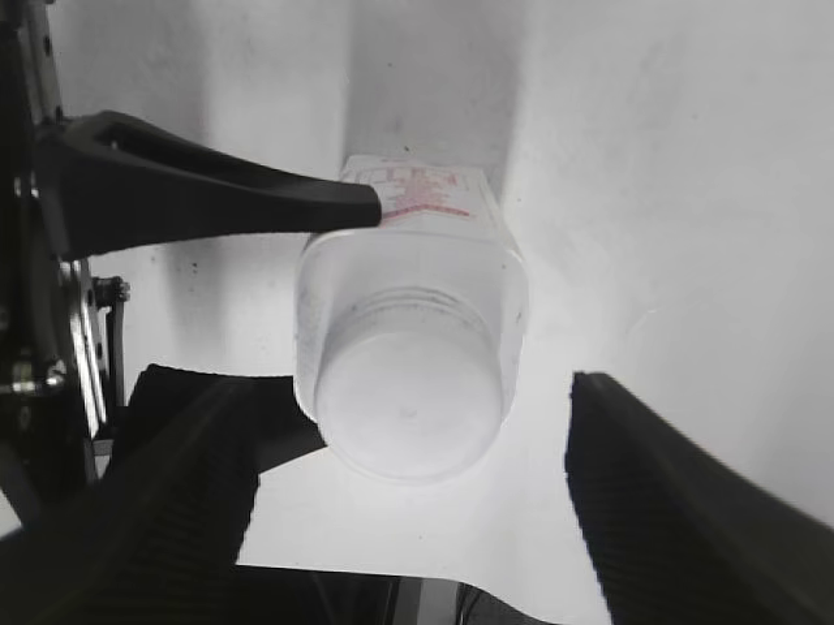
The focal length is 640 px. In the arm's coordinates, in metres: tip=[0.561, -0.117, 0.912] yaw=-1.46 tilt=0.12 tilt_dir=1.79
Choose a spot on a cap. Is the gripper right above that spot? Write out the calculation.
Cap: at (405, 396)
Going straight down, the gripper lands at: (417, 401)
Offset right in the picture: about -0.002 m
Offset up in the picture: about 0.000 m
Picture right, in the arm's axes = (cos(yaw), sin(yaw)) = (cos(-1.46), sin(-1.46)) = (0.111, -0.994)
Picture up, in the arm's axes = (-sin(yaw), cos(yaw)) = (0.994, 0.111)
Move = offset right * picture right + offset up * picture up = -0.002 * (0.111, -0.994) + 0.000 * (0.994, 0.111) = (0.000, 0.002) m
Goal = tip + move = (0.561, -0.117) + (0.000, 0.002) = (0.561, -0.115) m
Length of the move = sqrt(0.000^2 + 0.002^2) = 0.002 m
Lined up (within 0.02 m)? 0.002 < 0.02, so yes
